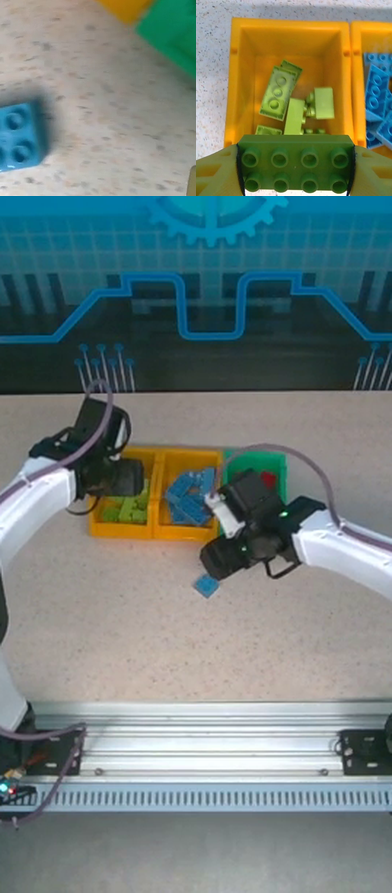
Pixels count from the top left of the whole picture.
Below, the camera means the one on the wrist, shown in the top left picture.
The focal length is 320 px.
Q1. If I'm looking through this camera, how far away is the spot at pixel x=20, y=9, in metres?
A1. Roughly 0.174 m from the viewpoint.

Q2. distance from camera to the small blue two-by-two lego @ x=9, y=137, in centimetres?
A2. Close to 16.0 cm.

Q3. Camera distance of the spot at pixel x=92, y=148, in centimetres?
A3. Close to 17.9 cm.

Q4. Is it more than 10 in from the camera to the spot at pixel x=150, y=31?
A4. no

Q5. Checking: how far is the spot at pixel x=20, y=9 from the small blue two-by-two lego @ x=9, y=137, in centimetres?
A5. Somewhere around 7.1 cm.

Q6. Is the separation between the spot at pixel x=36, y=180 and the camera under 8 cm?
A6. no

